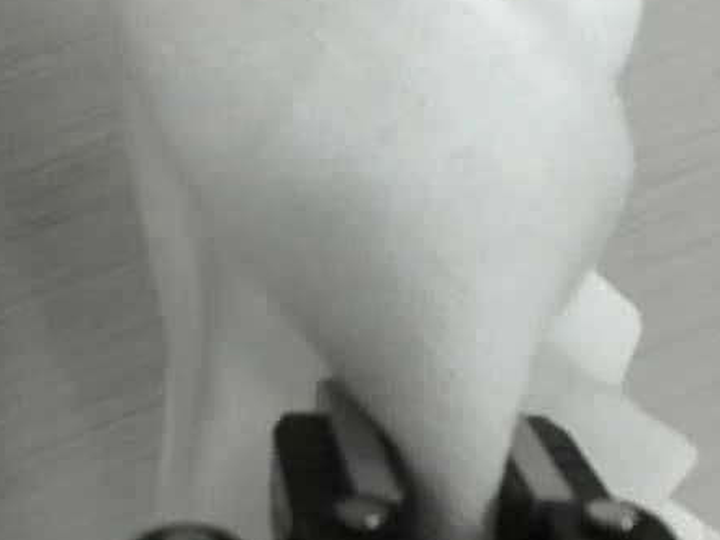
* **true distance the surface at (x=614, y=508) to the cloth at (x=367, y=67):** 6 centimeters
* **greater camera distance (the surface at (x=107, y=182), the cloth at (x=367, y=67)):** the surface at (x=107, y=182)
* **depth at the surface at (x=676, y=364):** 44 centimeters
